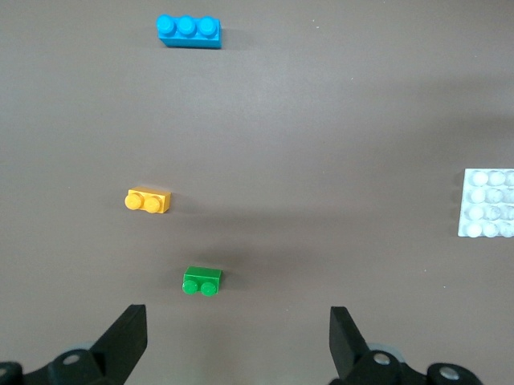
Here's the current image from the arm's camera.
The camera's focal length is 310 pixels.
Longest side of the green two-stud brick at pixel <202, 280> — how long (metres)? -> 0.064 metres
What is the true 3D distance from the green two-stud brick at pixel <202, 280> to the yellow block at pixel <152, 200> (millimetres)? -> 162 millimetres
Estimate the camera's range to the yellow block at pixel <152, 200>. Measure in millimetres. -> 512 millimetres
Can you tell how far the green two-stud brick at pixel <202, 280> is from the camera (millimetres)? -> 543 millimetres
